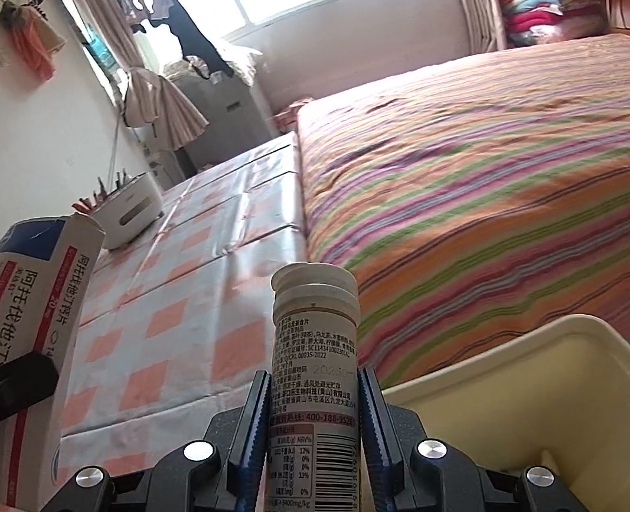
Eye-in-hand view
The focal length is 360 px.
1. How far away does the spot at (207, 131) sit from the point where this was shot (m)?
2.091 metres
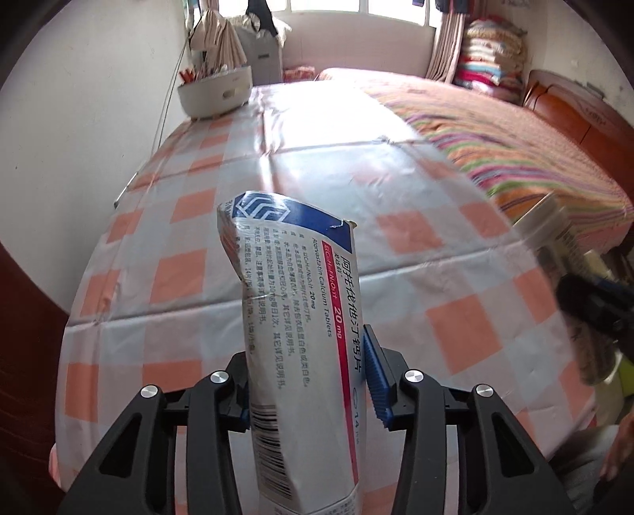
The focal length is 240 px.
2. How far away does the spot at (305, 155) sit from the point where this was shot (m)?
0.326 metres
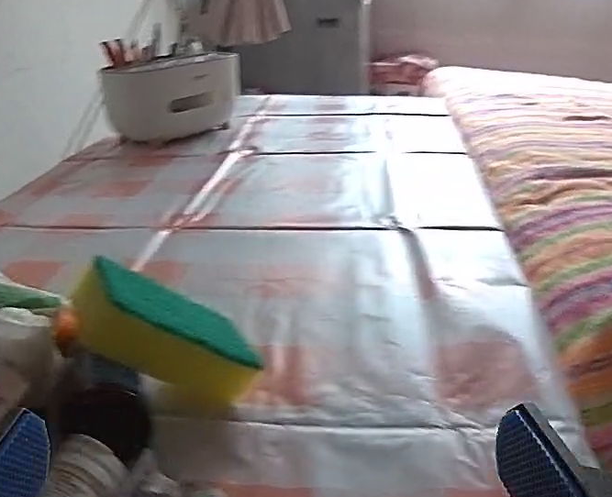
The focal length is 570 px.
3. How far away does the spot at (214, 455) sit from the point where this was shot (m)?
0.248 metres
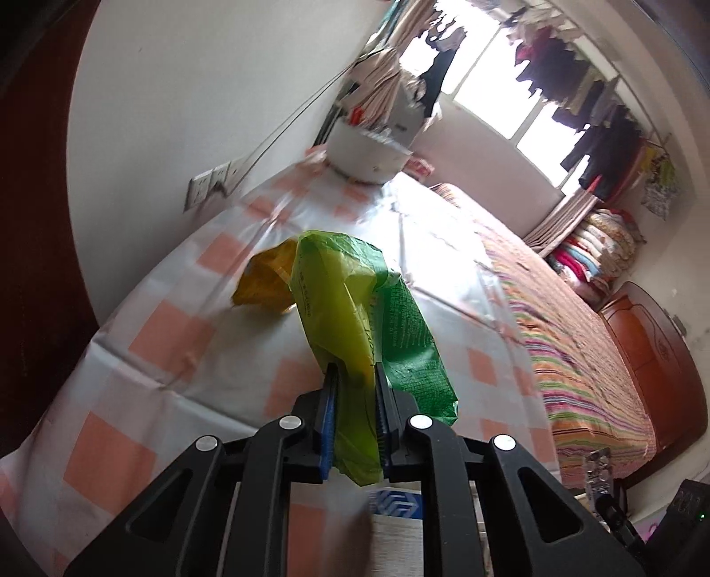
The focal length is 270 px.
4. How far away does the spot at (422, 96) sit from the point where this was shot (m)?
1.379 metres
